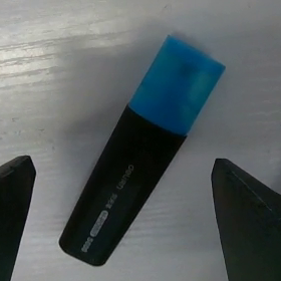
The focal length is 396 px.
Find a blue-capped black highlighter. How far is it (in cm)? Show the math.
Pixel: (138, 152)
Opposite edges: (78, 259), (197, 48)
Size in pixels = √((197 − 78)² + (259 − 48)²) = 242 px
Real size ≈ 10.5 cm
Distance from the camera = focal length × real size ÷ size in pixels = 396 × 10.5 ÷ 242 = 17.2 cm
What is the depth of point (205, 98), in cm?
15.8
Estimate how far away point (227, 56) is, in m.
0.163
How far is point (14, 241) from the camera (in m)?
0.130
